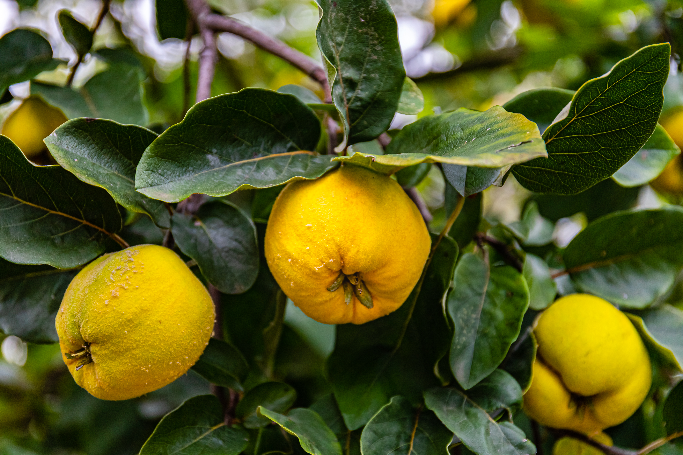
[INFO] the ripe yellow fruit at pixel x=345, y=245 distance to camera (cm): 32
[INFO] range to pixel x=279, y=101 (cm): 36
[INFO] range to pixel x=90, y=309 (cm): 32
[INFO] greater camera distance (pixel x=606, y=235, pixel x=509, y=304): pixel x=606, y=235
[INFO] direct distance the ripe yellow fruit at pixel x=345, y=245–pixel x=90, y=309 (cm): 12
[INFO] estimated 3D distance, pixel x=606, y=235 to pixel x=509, y=304 (cm): 11
